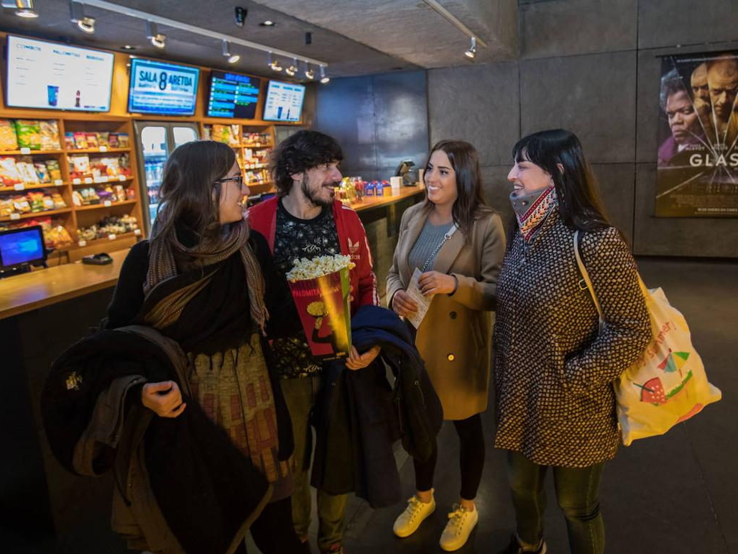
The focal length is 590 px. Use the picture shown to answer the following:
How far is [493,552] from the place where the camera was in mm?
2402

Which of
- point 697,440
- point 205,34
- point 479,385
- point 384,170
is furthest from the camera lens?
point 384,170

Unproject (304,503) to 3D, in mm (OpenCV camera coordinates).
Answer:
(-243, 852, 2209)

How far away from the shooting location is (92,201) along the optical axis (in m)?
6.25

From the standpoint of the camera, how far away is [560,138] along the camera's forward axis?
1.83m

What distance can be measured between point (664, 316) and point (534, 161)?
0.60 metres

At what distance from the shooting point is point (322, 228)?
85.4 inches

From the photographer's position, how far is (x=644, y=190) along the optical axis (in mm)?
7729

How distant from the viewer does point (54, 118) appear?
575cm

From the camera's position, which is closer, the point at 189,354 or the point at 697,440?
the point at 189,354

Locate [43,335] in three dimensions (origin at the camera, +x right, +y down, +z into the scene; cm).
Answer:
(-138, 25, 248)

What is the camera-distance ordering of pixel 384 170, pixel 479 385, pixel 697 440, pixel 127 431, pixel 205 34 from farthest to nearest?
pixel 384 170
pixel 205 34
pixel 697 440
pixel 479 385
pixel 127 431

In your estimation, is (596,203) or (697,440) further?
(697,440)

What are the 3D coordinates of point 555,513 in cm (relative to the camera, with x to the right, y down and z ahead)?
(84, 106, 265)

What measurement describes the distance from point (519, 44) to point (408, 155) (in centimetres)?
219

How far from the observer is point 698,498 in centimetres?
272

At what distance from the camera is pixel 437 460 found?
3.16m

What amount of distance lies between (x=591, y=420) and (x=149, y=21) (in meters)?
4.71

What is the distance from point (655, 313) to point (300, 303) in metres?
1.04

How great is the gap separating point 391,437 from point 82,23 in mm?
3759

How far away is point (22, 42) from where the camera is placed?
16.9ft

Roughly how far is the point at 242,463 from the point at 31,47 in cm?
512

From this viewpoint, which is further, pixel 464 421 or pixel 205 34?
pixel 205 34
